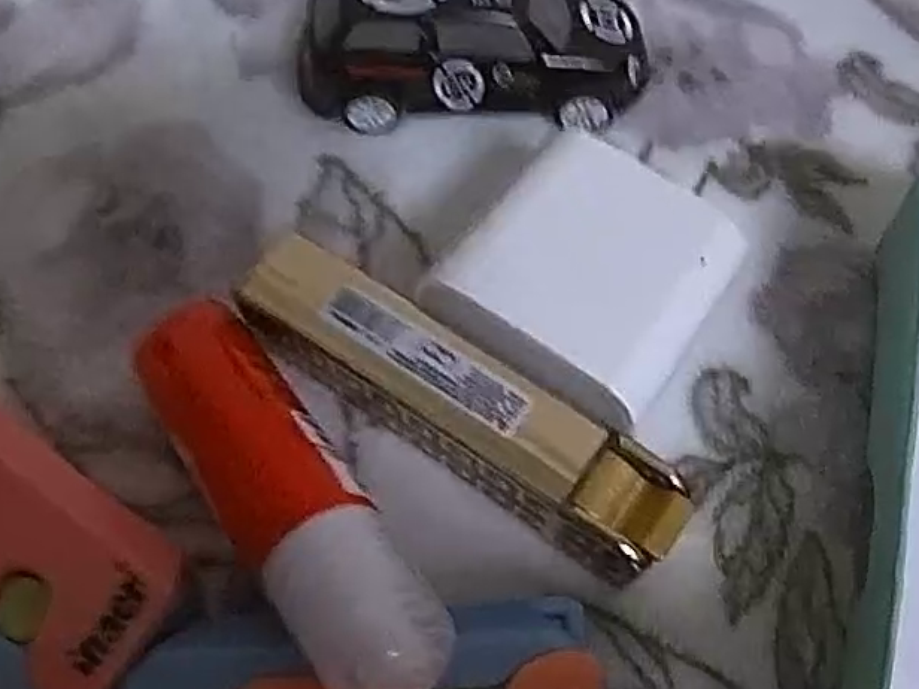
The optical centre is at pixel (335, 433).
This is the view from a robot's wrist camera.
1. What is the position of the white charger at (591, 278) in inches, measured from the camera along the axes x right, y down, z forward?
(1.4, -1.3, 5.4)
